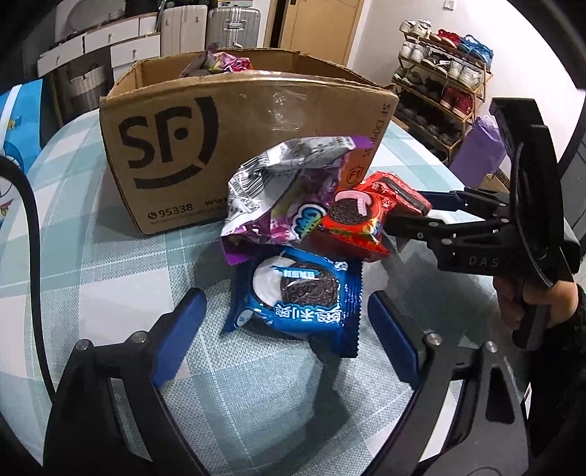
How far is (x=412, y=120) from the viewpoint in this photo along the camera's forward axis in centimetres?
166.7

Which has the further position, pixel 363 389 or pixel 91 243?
pixel 91 243

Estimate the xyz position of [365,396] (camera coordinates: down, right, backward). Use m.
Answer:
(0.112, 0.054, -0.116)

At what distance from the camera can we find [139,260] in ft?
0.51

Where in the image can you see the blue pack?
(299, 298)

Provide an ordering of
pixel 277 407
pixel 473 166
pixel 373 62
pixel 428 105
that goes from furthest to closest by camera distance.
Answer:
pixel 373 62
pixel 428 105
pixel 473 166
pixel 277 407

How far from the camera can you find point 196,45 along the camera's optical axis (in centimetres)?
119.0

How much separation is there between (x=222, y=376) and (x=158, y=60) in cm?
35.2

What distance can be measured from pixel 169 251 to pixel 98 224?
0.323 feet

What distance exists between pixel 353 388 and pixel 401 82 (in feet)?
7.68

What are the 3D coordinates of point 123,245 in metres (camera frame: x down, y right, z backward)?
(0.012, -0.143, -0.162)

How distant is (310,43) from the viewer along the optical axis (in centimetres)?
191.6

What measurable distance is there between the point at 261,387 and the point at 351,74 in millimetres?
291

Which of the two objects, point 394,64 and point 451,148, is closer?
point 451,148

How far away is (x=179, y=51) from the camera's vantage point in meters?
1.18

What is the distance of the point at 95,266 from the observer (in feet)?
0.47

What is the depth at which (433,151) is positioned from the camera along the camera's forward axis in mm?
1595

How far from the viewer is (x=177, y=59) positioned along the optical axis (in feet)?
0.69
